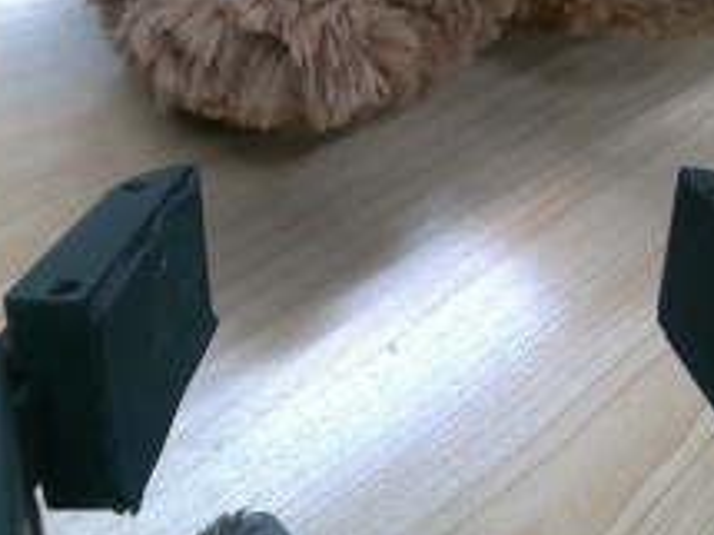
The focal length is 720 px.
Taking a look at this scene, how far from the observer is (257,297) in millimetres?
189

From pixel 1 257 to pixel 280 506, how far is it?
9.5 cm

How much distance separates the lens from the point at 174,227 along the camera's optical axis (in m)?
0.10

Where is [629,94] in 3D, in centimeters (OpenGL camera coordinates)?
(10.1, 6.4, -25.9)

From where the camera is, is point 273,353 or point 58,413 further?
point 273,353

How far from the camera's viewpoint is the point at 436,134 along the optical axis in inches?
9.15

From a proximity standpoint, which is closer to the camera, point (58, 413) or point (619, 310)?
point (58, 413)

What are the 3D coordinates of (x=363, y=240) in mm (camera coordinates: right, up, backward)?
(2, 8, -204)

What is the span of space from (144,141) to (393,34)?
0.08 metres

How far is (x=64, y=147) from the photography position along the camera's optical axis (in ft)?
0.68

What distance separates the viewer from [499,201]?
0.22 metres

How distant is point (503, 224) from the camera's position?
8.43 inches

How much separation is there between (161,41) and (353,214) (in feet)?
0.23

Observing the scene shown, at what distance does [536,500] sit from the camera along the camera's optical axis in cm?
16.8

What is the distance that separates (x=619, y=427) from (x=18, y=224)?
0.536ft

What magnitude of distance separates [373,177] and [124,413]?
147 mm

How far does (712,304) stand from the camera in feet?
0.31

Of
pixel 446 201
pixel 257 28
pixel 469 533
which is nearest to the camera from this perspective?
pixel 469 533

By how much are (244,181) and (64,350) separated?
140 mm

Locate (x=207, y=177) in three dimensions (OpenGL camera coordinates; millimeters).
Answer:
(-43, 26, -209)

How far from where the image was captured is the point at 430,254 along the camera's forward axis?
0.670ft

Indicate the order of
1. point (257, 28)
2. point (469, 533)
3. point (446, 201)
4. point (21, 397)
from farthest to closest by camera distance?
point (446, 201), point (257, 28), point (469, 533), point (21, 397)

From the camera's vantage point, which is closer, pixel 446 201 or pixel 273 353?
pixel 273 353
